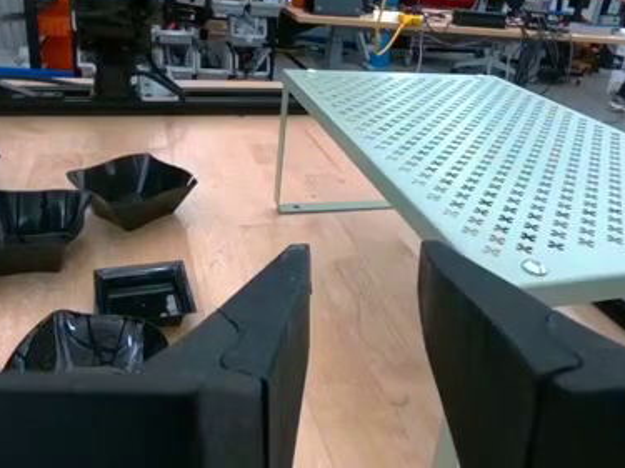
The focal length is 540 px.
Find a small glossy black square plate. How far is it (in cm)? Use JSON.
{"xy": [144, 292], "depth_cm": 36.7}
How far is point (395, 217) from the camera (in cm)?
52.9
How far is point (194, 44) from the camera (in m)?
2.510
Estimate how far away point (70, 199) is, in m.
0.445
